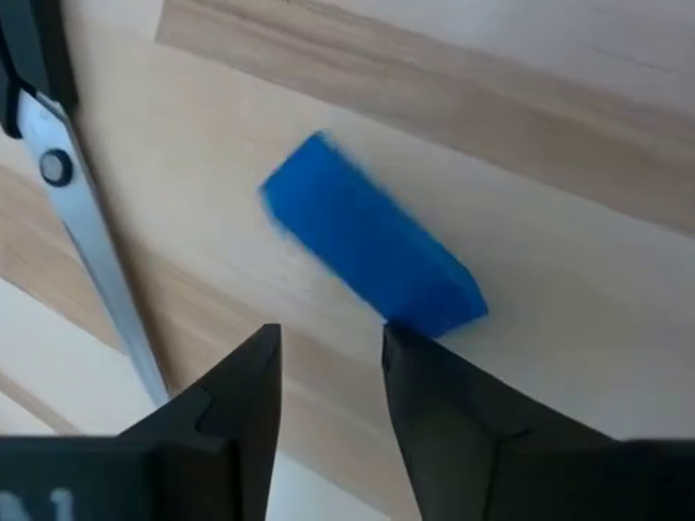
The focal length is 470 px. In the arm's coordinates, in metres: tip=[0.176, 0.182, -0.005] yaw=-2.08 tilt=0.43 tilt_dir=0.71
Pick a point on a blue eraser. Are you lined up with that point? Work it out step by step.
Blue eraser: at (375, 261)
Spot straight below the gripper: (344, 333)
Error right in the picture ≈ 0.006 m
Error up in the picture ≈ 0.020 m
Picture right, in the arm's axes = (cos(yaw), sin(yaw)) = (cos(-2.08), sin(-2.08)) = (-0.487, -0.873)
Picture up, in the arm's axes = (-sin(yaw), cos(yaw)) = (0.873, -0.487)
Move = error right * picture right + error up * picture up = 0.006 * (-0.487, -0.873) + 0.020 * (0.873, -0.487) = (0.015, -0.015) m
Target = tip + move = (0.176, 0.182) + (0.015, -0.015) = (0.191, 0.167) m
Distance to move = sqrt(0.015^2 + (-0.015)^2) = 0.021 m
Lined up (within 0.02 m)? 0.021 >= 0.02, so no
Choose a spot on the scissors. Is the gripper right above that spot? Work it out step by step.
Scissors: at (55, 159)
Spot straight below the gripper: (344, 333)
Error right in the picture ≈ -0.083 m
Error up in the picture ≈ 0.042 m
Picture right, in the arm's axes = (cos(yaw), sin(yaw)) = (cos(-2.08), sin(-2.08)) = (-0.487, -0.873)
Picture up, in the arm's axes = (-sin(yaw), cos(yaw)) = (0.873, -0.487)
Move = error right * picture right + error up * picture up = -0.083 * (-0.487, -0.873) + 0.042 * (0.873, -0.487) = (0.077, 0.052) m
Target = tip + move = (0.176, 0.182) + (0.077, 0.052) = (0.253, 0.234) m
Distance to move = sqrt(0.077^2 + 0.052^2) = 0.093 m
Lined up (within 0.02 m)? 0.093 >= 0.02, so no
